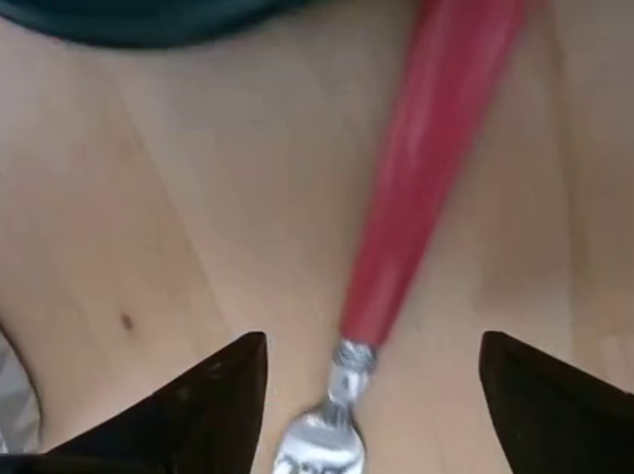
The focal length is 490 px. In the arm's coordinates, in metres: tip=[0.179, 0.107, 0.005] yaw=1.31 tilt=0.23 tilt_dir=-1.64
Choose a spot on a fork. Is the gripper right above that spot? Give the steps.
Fork: pixel (464, 30)
Spot straight below the gripper: (390, 329)
Gap right in the image ≈ 0.012 m
Gap up in the image ≈ 0.066 m
Image right, in the arm's axes = (cos(yaw), sin(yaw)) = (cos(1.31), sin(1.31)) = (0.258, 0.966)
Image up, in the arm's axes = (-sin(yaw), cos(yaw)) = (-0.966, 0.258)
Move = gap right × image right + gap up × image up = 0.012 × (0.258, 0.966) + 0.066 × (-0.966, 0.258) = (-0.061, 0.029) m
Goal = tip + move = (0.179, 0.107) + (-0.061, 0.029) = (0.118, 0.136) m
Distance to move = √((-0.061)² + 0.029²) = 0.068 m
Lined up (within 0.02 m)? 0.068 ≥ 0.02, so no
